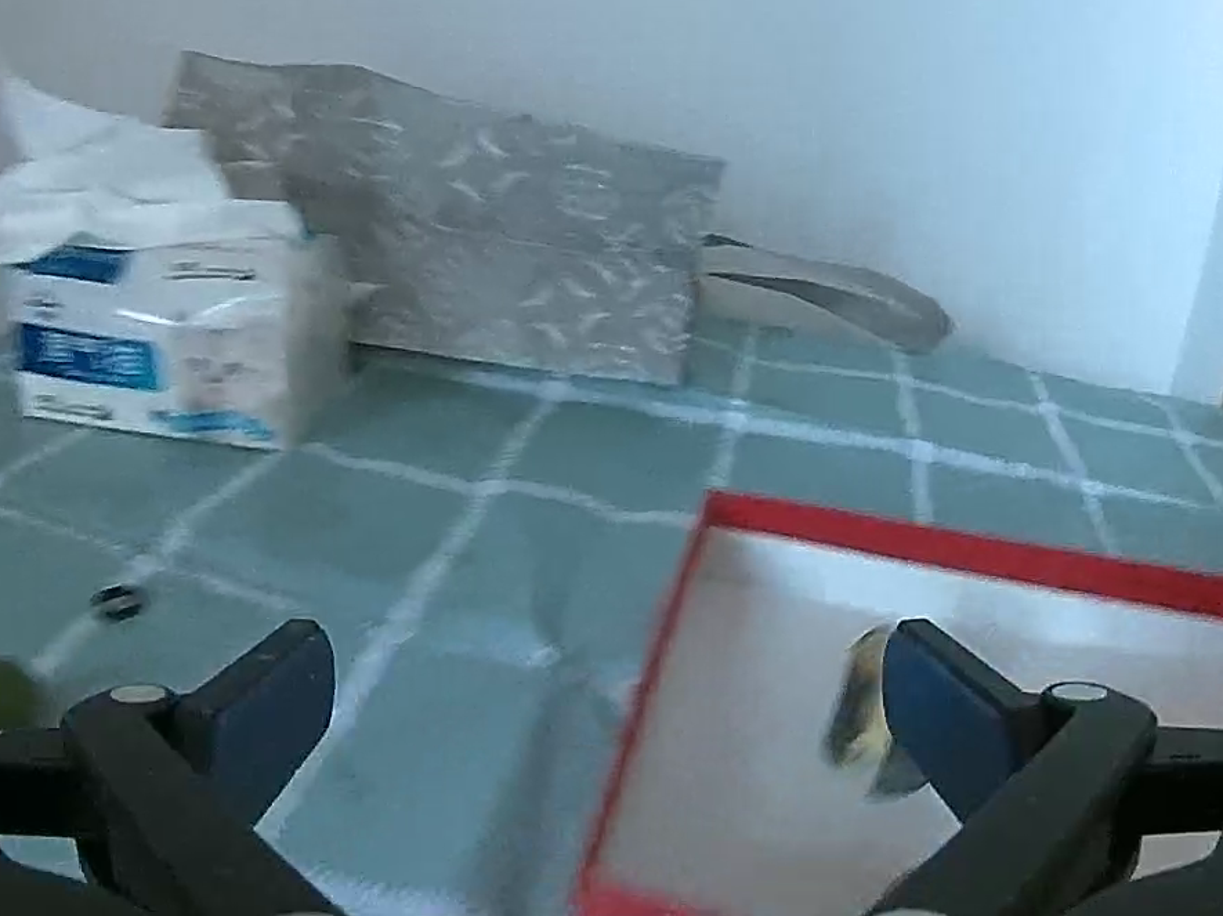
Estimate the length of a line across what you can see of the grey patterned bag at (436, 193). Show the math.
Physical size ≈ 12.7 cm
Edges: (398, 348), (460, 101)
Size in the image = √((460 − 398)² + (348 − 101)²) = 255 px
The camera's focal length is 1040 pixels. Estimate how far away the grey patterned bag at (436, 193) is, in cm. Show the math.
Depth = focal length × physical size / size in the image = 1040 × 12.7 / 255 = 51.8 cm
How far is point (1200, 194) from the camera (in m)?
0.730
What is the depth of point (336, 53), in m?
0.801
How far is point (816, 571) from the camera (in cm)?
36.1
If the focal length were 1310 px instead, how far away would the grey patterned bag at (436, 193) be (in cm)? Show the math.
Depth = focal length × physical size / size in the image = 1310 × 12.7 / 255 = 65.2 cm
